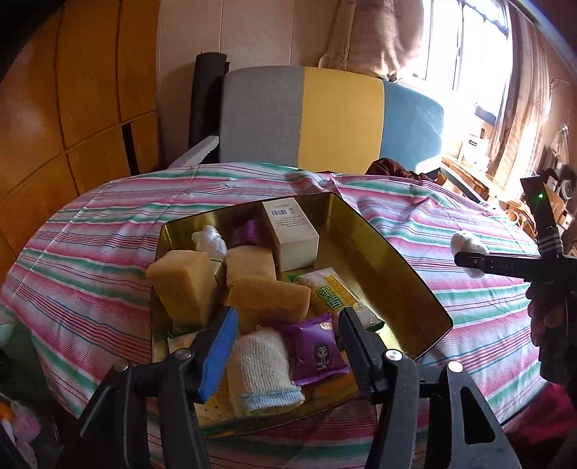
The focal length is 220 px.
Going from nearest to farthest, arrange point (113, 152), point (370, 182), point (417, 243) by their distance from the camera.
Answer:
1. point (417, 243)
2. point (370, 182)
3. point (113, 152)

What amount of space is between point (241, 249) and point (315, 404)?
0.194 m

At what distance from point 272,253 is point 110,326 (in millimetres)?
239

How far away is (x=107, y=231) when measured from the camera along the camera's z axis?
1.132 feet

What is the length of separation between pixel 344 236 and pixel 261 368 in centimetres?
25.4

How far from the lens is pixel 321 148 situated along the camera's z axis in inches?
36.05

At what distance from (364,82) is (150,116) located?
115.7cm

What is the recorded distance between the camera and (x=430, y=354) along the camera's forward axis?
0.199 m

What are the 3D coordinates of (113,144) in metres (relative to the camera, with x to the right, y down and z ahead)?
(-0.815, -0.511, 0.711)

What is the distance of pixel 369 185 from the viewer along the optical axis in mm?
474

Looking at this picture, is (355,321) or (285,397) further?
(285,397)

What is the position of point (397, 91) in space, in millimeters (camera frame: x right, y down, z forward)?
(528, -770, 755)

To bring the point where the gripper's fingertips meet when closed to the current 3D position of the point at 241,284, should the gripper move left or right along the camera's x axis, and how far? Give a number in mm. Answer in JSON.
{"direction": "left", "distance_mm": 40}

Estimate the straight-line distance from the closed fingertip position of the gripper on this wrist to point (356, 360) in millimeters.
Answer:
57

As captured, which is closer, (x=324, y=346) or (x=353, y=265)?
(x=324, y=346)

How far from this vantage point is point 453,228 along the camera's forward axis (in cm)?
42.2

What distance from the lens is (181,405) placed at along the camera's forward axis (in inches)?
1.94

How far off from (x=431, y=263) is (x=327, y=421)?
0.294 metres

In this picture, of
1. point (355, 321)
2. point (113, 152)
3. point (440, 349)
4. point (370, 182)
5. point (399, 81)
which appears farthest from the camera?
point (399, 81)

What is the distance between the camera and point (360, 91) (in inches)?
30.37

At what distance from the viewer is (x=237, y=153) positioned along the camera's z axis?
3.113 ft

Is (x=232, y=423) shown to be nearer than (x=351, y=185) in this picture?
Yes

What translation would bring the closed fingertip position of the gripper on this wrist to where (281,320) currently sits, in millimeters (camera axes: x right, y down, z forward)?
(-4, 23, 54)

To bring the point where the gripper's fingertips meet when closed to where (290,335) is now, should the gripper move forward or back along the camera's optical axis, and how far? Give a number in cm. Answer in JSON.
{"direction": "forward", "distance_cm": 5.0}

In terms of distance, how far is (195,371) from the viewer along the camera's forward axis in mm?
70

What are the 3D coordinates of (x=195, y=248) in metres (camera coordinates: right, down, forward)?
(-0.136, -0.006, 0.312)

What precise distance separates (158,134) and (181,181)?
976 millimetres
